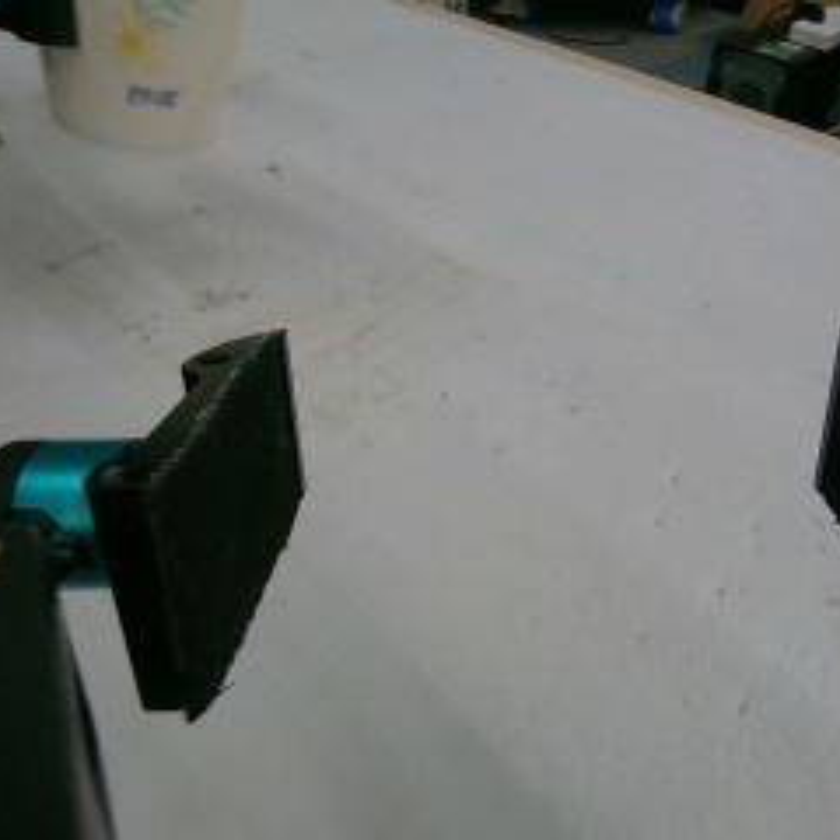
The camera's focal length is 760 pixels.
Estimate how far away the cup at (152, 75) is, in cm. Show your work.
True size ≈ 5.8 cm
Opposite edges: (47, 75), (229, 75)
Size in pixels = 229 - 47 = 182 px
Depth = focal length · true size / size in pixels = 760 · 5.8 / 182 = 24.2 cm
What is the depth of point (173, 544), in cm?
7.3
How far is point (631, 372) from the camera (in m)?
0.275
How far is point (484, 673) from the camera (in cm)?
18.7
